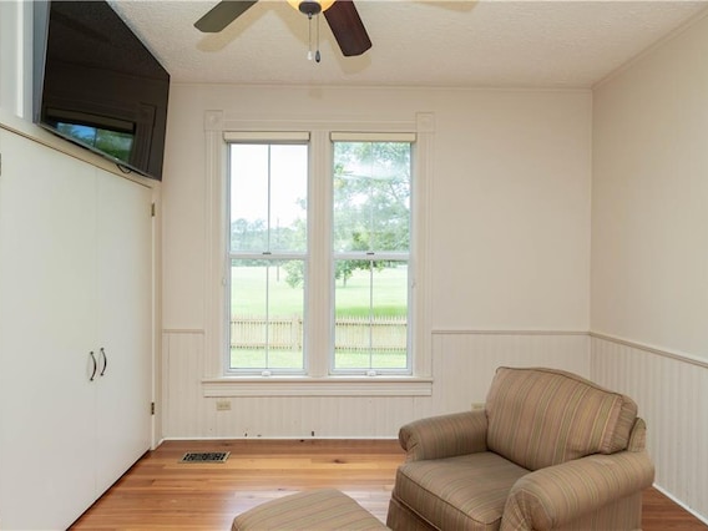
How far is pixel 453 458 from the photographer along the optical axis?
2.13 metres

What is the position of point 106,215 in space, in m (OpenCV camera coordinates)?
(-1.46, -0.30, 2.57)

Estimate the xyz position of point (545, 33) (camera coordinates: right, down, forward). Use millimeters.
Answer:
(1134, -1379, 2597)

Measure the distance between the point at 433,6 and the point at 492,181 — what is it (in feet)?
4.90

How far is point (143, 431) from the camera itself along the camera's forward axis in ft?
10.1

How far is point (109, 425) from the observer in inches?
103

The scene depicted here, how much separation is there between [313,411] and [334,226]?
1.47 m

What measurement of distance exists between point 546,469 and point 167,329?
9.11 feet

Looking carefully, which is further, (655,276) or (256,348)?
(256,348)

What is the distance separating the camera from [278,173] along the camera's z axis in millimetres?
3483

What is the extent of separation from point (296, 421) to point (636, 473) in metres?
2.32

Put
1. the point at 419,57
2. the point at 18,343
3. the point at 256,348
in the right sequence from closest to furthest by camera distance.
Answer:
the point at 18,343 → the point at 419,57 → the point at 256,348

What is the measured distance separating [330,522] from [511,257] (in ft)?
8.17

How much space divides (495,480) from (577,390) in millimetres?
553

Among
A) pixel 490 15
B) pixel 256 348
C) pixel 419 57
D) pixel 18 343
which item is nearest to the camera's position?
pixel 18 343

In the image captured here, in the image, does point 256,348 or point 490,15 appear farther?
point 256,348

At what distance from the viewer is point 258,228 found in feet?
11.4

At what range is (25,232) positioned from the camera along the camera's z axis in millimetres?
1913

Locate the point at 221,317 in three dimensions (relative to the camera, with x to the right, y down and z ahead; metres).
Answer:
(-1.04, 0.40, 3.40)

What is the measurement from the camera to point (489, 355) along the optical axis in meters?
3.45

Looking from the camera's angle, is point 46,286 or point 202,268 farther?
point 202,268

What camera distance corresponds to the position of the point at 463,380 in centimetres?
345

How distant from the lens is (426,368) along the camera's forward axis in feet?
11.2
